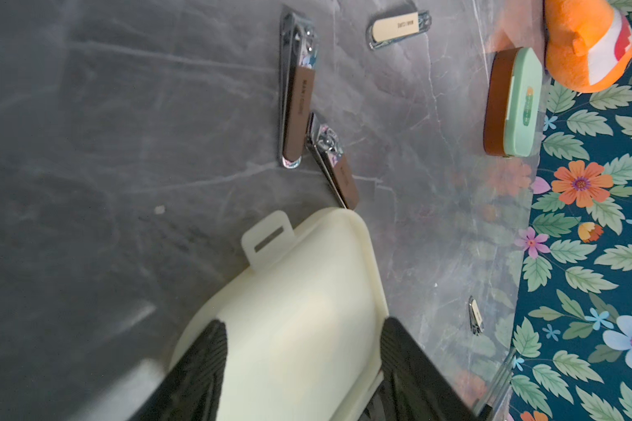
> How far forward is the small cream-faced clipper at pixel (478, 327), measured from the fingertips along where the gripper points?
0.172 m
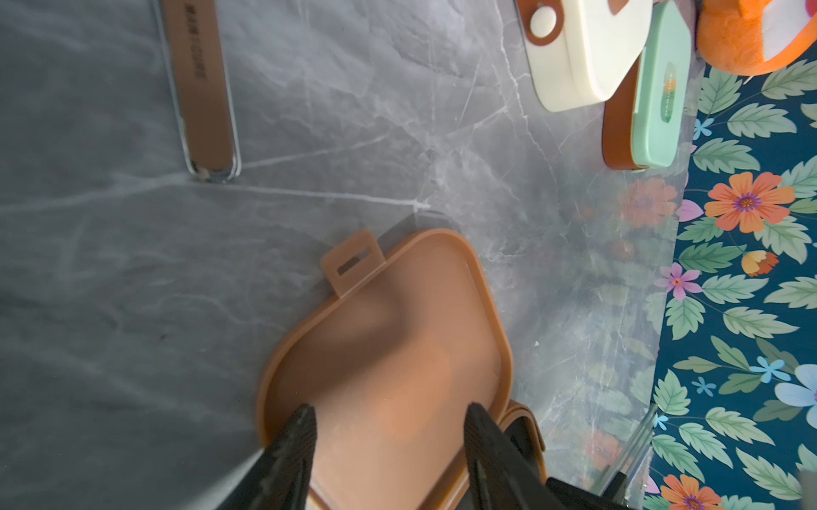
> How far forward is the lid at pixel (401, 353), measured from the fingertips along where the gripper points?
0.027 m
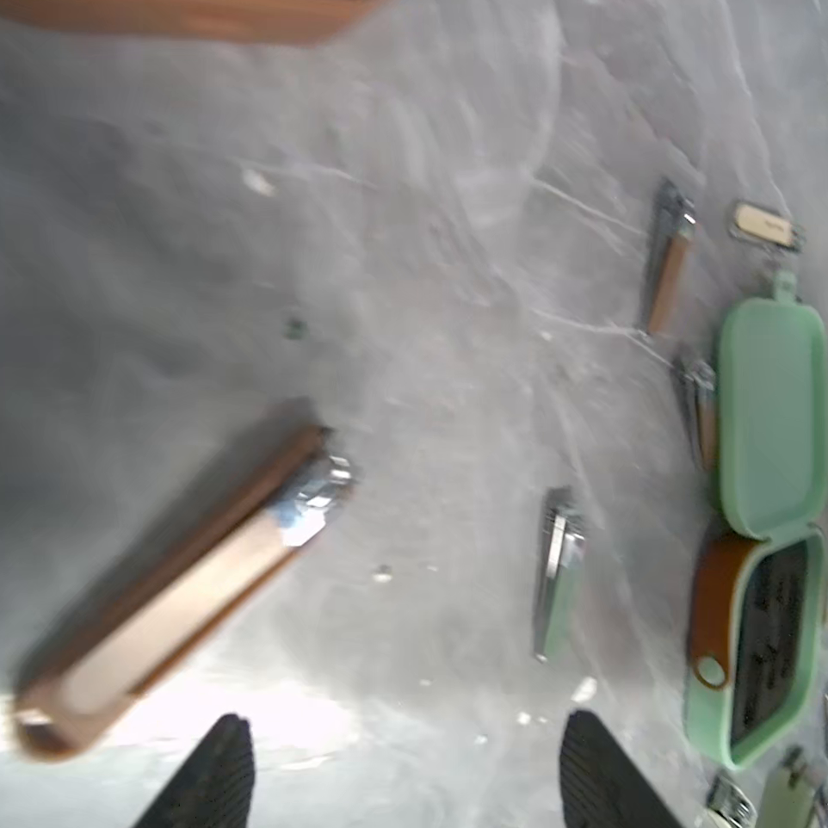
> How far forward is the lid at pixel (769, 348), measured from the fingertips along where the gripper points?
0.216 m
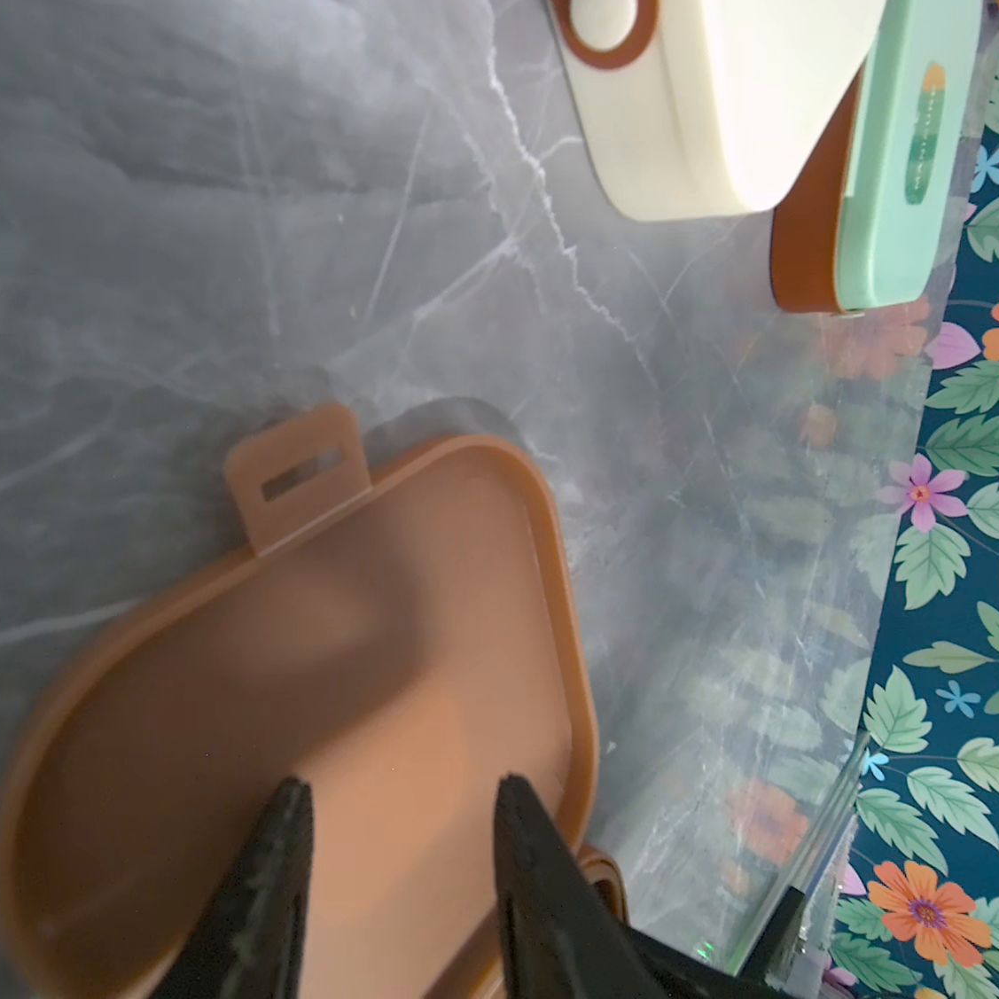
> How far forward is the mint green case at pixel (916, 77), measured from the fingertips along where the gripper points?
0.146 m
